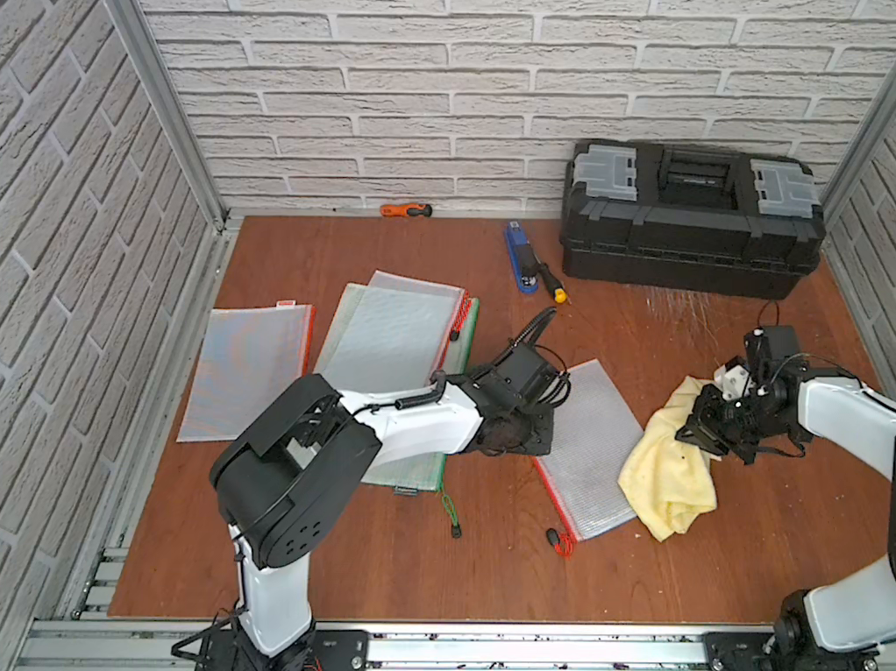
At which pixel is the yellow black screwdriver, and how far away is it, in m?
(558, 292), 1.093 m
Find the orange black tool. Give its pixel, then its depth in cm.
(386, 210), 123.7 cm
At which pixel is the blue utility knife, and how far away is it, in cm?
(523, 256), 115.8 cm
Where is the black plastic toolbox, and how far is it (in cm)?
(637, 212), 100.3 cm
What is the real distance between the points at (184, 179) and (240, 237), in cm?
14.2
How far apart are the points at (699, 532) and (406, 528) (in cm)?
39.7
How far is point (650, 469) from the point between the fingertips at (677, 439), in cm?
6.0
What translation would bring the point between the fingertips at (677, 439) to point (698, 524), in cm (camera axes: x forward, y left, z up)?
-5.5, -1.3, -10.2
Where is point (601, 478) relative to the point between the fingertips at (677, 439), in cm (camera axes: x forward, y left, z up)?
-2.5, 11.4, -5.0
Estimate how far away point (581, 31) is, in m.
0.982
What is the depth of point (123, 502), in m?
0.926
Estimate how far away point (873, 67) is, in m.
1.022
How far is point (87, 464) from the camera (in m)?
0.883
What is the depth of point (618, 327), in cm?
107.6
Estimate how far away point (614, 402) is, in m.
0.989
